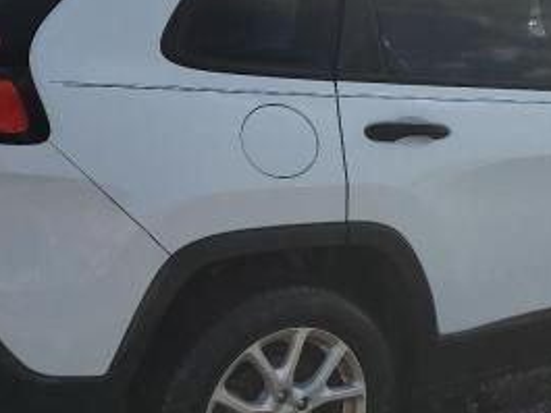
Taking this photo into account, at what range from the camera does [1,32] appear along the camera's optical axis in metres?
2.65

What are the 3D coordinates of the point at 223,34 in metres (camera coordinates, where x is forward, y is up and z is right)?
(2.80, 0.45, -0.13)

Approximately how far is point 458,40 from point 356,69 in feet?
1.36

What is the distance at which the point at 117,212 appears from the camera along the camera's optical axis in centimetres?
257

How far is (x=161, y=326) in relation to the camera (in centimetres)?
279

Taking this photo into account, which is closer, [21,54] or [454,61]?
[21,54]

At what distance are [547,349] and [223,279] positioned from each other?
4.12ft

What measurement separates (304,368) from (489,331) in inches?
25.8

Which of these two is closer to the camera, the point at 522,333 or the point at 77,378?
the point at 77,378

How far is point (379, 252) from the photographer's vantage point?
298 cm

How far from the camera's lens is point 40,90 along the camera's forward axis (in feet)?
8.31

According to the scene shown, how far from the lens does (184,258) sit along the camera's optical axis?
8.75 feet

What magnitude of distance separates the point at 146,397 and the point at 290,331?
0.43m

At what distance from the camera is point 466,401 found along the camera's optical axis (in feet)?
13.0

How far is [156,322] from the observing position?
269 cm

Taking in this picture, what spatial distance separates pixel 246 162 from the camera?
271cm

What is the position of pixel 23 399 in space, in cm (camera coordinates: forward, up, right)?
(261, -48, -62)

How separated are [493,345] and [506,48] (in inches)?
37.1

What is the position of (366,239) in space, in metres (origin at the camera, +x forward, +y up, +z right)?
(2.92, -0.09, 0.26)

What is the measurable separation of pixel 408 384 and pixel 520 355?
0.44 metres

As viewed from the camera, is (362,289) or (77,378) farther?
(362,289)
